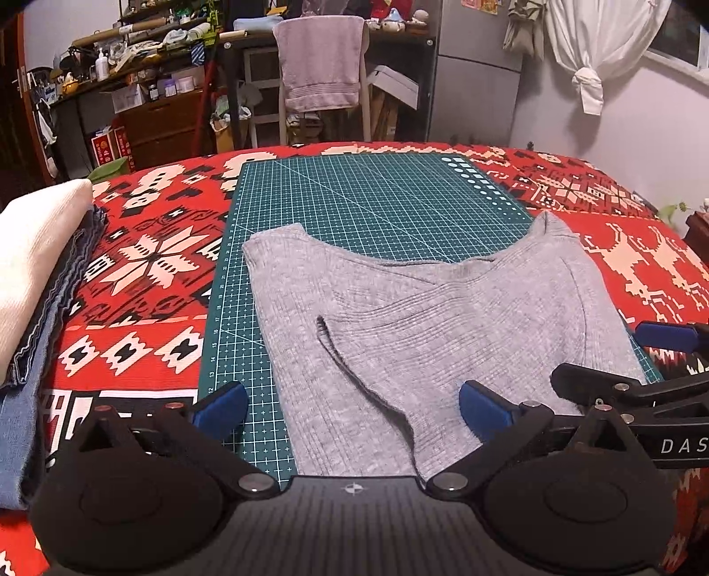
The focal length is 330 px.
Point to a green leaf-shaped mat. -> No green leaf-shaped mat visible.
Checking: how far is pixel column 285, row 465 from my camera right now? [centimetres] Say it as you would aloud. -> Thirteen centimetres.
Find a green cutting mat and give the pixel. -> column 368, row 204
